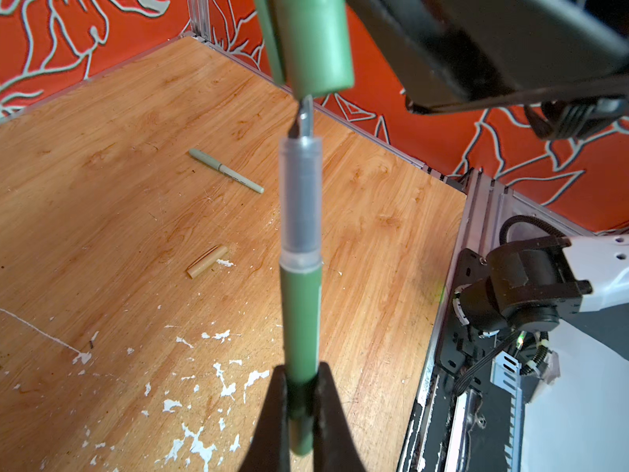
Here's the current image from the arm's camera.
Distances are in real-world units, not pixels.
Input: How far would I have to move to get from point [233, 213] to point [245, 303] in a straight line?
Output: 13.3 cm
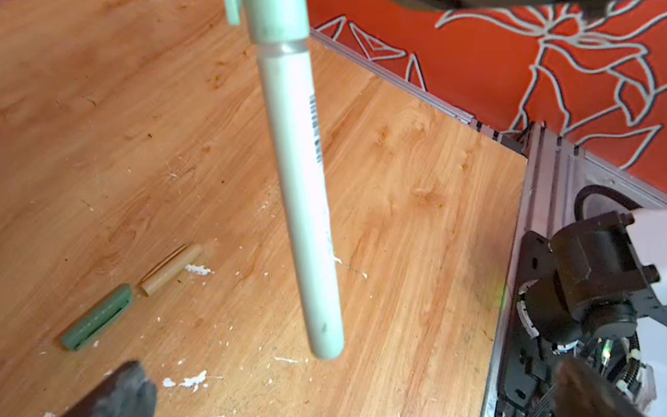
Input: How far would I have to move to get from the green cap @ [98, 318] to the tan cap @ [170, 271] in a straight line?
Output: 6.2 cm
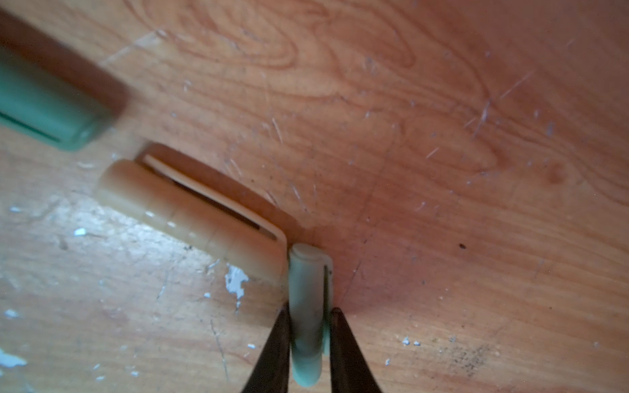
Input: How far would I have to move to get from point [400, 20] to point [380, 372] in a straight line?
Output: 14.5 cm
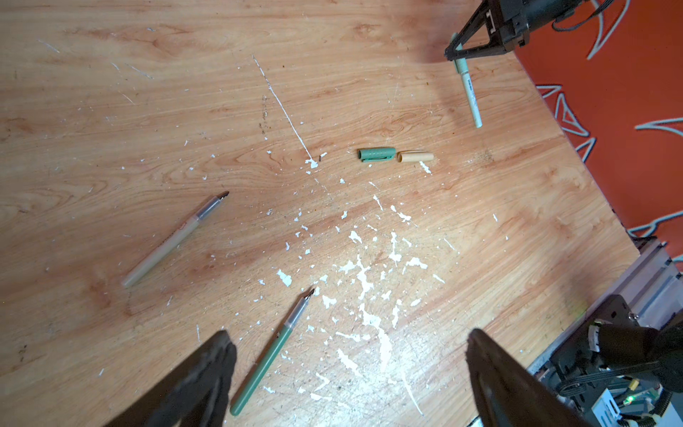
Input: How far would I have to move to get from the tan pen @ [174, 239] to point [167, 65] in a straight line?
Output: 21.5 cm
